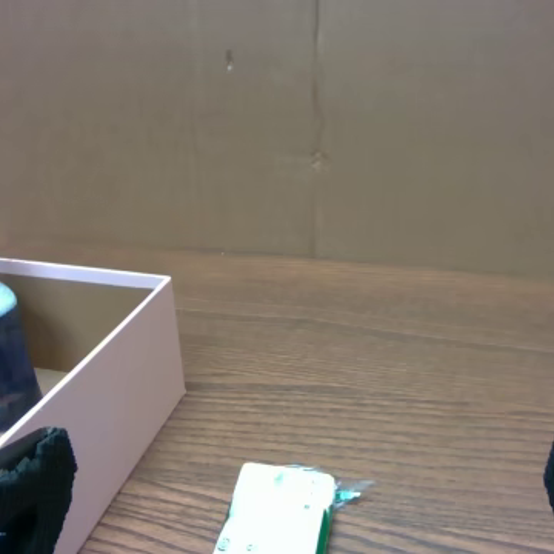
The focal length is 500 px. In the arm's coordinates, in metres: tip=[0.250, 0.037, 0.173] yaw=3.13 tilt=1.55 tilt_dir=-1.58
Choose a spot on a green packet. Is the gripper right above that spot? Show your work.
Green packet: at (288, 497)
Spot straight below the gripper: below the picture
Gap right in the picture ≈ -0.007 m
Gap up in the picture ≈ 0.129 m
Picture right, in the arm's axes = (cos(yaw), sin(yaw)) = (cos(3.13), sin(3.13)) = (-1.000, 0.012)
Picture up, in the arm's axes = (-sin(yaw), cos(yaw)) = (-0.012, -1.000)
Move = gap right · picture right + gap up · picture up = -0.007 · (-1.000, 0.012) + 0.129 · (-0.012, -1.000) = (0.005, -0.129) m
New position = tip + move = (0.250, 0.037) + (0.005, -0.129) = (0.255, -0.092) m
Length of the move = √(0.005² + (-0.129)²) = 0.129 m
Lined up (within 0.02 m)? 0.129 ≥ 0.02, so no
